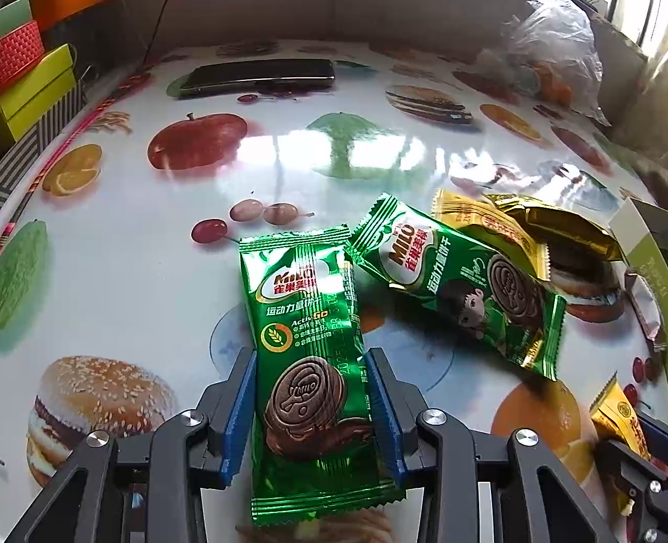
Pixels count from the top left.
Along the viewing direction, how far away is the point at (290,523), in mm?
94 millimeters

Which is farther from the spot the photo was taken from, the point at (301,170) or the point at (156,228)?
the point at (301,170)

What's the distance from my viewpoint to the point at (192,357), in mm?
128 millimeters

If I'm looking through this camera, how far away is the point at (229,201), in mm?
182 millimeters

What's the straight distance from the point at (290,523) over to the point at (229,201), in mm?
172 millimeters

Depth reading at the point at (467,384), in mm?
131 millimeters

